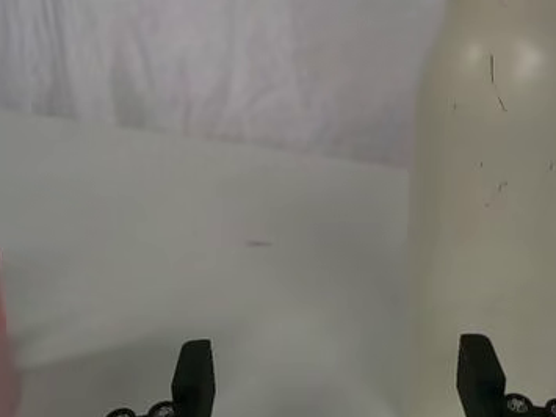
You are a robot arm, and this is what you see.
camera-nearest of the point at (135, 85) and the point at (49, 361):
point at (49, 361)
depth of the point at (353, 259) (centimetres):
43.3
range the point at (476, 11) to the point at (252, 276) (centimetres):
26.5
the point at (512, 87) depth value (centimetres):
19.0
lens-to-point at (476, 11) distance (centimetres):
19.1
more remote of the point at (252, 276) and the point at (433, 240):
point at (252, 276)
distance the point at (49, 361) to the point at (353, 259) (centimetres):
20.1
